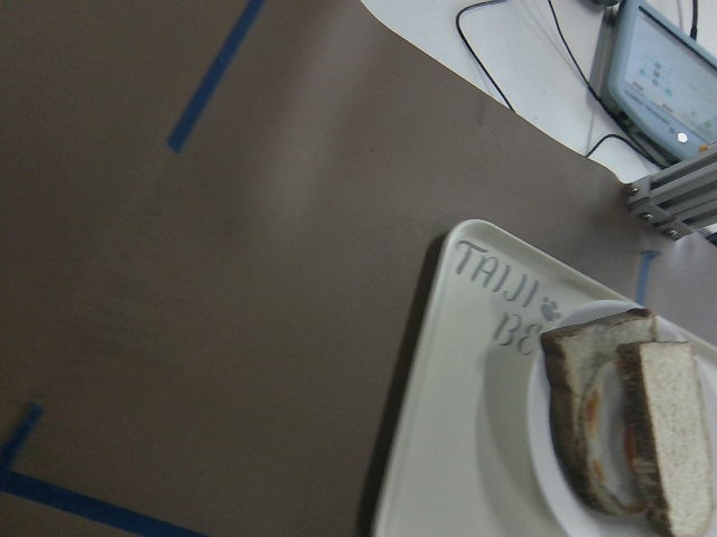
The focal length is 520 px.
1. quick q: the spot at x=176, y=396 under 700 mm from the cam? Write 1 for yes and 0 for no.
1
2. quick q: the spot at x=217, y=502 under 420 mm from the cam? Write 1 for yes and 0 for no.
1
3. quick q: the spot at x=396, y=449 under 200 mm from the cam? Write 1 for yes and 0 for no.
0
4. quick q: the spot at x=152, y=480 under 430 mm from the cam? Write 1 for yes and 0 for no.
1
